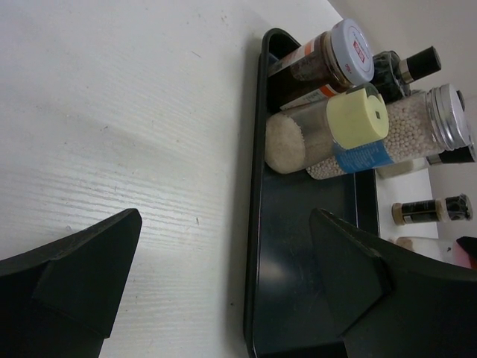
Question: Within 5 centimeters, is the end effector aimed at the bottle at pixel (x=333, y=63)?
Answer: No.

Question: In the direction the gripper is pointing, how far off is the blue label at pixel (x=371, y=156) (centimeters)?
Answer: 12.1 centimeters.

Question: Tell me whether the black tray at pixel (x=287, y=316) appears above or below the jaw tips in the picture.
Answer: Below.

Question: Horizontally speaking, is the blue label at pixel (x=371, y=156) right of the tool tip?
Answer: Yes.

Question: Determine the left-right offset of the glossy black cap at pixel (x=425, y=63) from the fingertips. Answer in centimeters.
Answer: 19.0 centimeters right.

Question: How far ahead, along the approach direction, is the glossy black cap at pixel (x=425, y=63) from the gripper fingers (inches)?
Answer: 7.2 inches.

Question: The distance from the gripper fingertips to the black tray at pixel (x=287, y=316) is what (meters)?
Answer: 0.174 meters.

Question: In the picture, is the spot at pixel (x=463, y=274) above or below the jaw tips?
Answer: Below.

